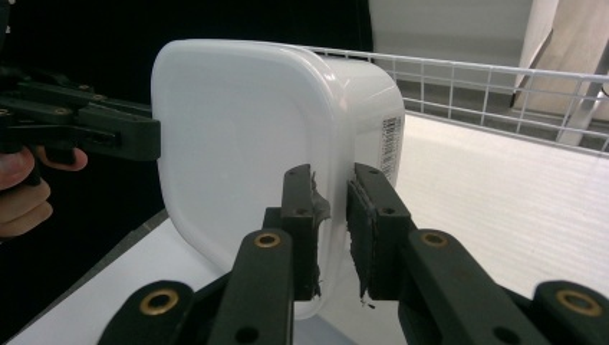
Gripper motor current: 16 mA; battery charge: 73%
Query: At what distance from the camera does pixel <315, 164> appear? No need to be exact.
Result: Approximately 12 cm
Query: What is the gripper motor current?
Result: The gripper motor current is 16 mA.
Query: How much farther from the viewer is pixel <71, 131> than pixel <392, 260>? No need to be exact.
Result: Approximately 9 cm
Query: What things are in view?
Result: A white plastic container, black grippers, part of a hand, a white wire rack and a white surface.
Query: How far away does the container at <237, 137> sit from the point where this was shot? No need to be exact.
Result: Approximately 16 cm
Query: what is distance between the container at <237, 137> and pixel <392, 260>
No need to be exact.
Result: Approximately 11 cm
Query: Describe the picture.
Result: A black gripper in the foreground has its jaws at the rim of a white plastic container tipped on its side, with another black gripper and part of a hand at the left.
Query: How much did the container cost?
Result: Can't tell from a photo.
